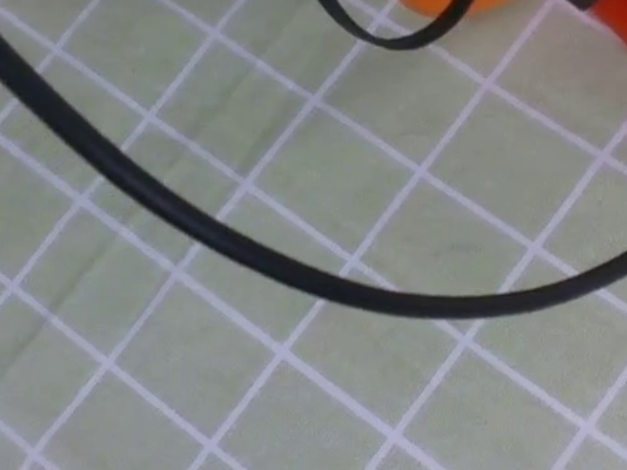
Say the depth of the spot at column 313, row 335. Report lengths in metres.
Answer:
0.429
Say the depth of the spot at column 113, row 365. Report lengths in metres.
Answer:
0.438
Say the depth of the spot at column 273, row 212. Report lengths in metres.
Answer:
0.444
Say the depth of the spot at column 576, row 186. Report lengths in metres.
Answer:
0.429
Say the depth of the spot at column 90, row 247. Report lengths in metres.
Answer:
0.452
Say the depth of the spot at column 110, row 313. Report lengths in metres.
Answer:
0.444
